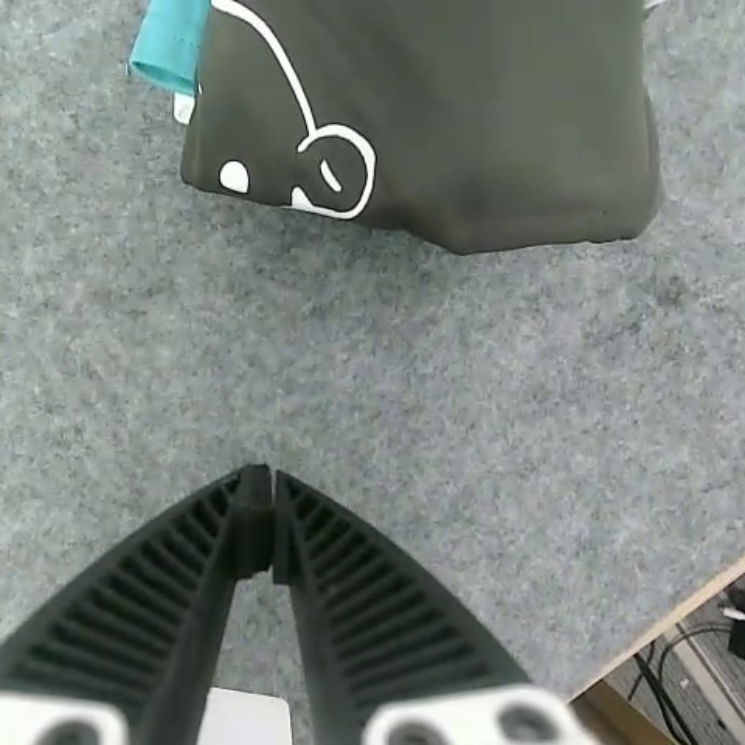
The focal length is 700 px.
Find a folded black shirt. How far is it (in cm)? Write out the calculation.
Position in the image: (427, 110)
Opposite edges: (187, 127), (654, 127)
Size in pixels = 654 - 187 = 467 px
Actual size ≈ 14.3 cm
Depth = focal length * actual size / size in pixels = 700 * 14.3 / 467 = 21.4 cm
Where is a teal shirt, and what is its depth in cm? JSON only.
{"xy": [165, 39], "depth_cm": 22.8}
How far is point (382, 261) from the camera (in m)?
0.27
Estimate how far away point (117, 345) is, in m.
0.26
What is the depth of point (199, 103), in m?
0.22
